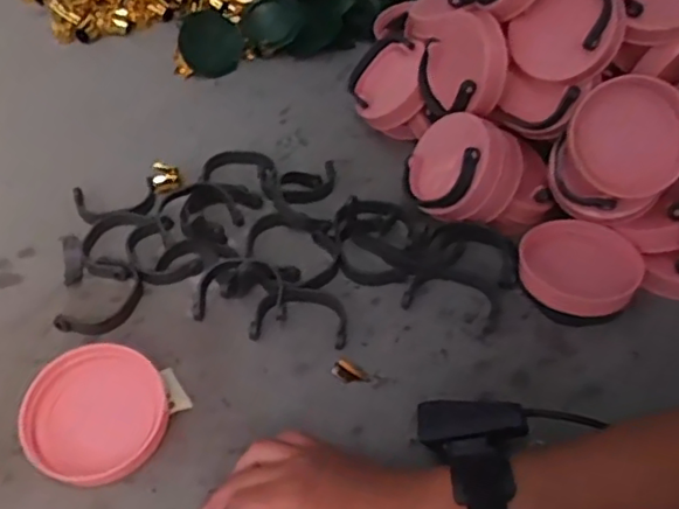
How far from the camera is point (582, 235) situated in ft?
2.052

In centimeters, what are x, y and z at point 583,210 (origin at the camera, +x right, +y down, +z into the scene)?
(20.5, -3.7, 61.1)

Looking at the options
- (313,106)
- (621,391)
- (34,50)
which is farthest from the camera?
(34,50)

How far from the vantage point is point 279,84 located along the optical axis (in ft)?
2.813

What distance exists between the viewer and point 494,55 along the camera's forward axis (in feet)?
2.084

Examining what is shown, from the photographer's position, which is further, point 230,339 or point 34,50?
point 34,50

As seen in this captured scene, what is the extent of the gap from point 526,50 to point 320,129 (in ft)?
0.805

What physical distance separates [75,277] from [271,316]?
177 mm

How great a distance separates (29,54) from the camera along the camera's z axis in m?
0.900

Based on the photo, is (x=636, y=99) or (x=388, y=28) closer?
(x=636, y=99)

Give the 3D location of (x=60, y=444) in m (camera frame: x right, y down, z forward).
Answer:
(-0.186, 0.127, 0.486)

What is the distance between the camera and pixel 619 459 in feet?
1.450

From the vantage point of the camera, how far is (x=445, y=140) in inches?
25.80

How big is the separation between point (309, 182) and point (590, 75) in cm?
27.3

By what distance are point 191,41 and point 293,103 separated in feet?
0.491

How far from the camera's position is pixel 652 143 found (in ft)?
1.867

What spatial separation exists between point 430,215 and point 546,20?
190 millimetres

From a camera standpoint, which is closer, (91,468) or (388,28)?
(91,468)

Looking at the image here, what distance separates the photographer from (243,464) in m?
0.473

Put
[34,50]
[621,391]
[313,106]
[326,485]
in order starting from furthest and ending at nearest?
[34,50] > [313,106] > [621,391] > [326,485]

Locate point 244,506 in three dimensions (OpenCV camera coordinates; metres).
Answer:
(-0.057, 0.151, 0.438)

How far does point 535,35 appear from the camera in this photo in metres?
0.615

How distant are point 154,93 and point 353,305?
407 millimetres
